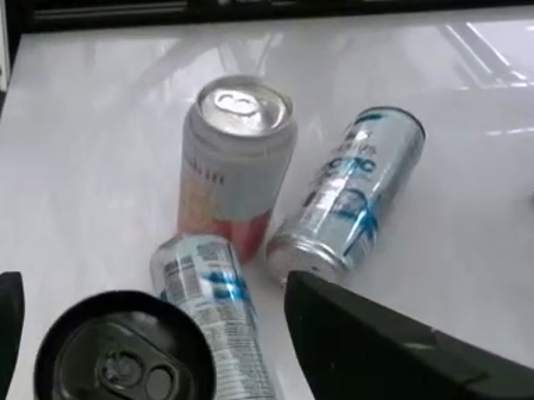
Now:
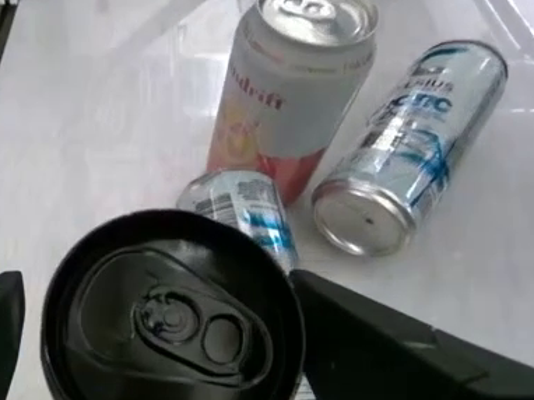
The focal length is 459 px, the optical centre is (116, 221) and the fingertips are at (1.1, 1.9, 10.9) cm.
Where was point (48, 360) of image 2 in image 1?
out of view
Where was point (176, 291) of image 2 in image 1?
[127, 350]
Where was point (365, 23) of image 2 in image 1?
[282, 113]
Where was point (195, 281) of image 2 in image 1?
[141, 342]
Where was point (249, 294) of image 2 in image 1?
[181, 350]
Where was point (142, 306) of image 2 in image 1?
[103, 362]
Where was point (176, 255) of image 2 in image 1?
[129, 323]
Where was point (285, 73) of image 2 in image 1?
[223, 157]
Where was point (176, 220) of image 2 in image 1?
[130, 298]
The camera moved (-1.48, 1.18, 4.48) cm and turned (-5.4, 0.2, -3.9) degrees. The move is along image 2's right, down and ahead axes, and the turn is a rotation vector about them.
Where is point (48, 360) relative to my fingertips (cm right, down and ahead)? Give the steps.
In image 1: out of view, so can't triangulate
Depth by eye ≈ 9.5 cm
Right of the camera = (x - centre x) · depth / focal length = (48 - 116) · 9.5 / 459 = -1.4 cm
Down from the camera = (y - centre y) · depth / focal length = (360 - 221) · 9.5 / 459 = 2.9 cm
From the fingertips = (right, down, depth) - fingertips = (-1.4, 2.9, 9.5) - (1.1, 1.9, 10.9) = (-2.5, 1.0, -1.4) cm
Would the fingertips close on that exact spot? maybe
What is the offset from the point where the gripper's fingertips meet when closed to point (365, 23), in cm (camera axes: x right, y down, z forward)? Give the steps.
In image 1: (282, 113)
Lens distortion: small
Corrected for the turn = (282, 113) rotated by (5.4, -0.2, 3.9) degrees = (293, 78)
Shift in x = 293 - 365 = -72 px
Pixels from centre = 293 - 116 = 177 px
Depth = (focal length · move right - pixels from centre · move ahead) / shift = (459 · (-1.48) - 177 · 4.48) / (-72) = (-679.32 - 792.96) / (-72) = -1472.28 / (-72) = 20.4 cm
Right of the camera ≈ 11.2 cm
Down from the camera ≈ -8.9 cm
From the fingertips = (right, down, depth) - fingertips = (11.2, -8.9, 20.4) - (1.1, 1.9, 10.9) = (10.1, -10.8, 9.5) cm
Would the fingertips close on that exact spot? no
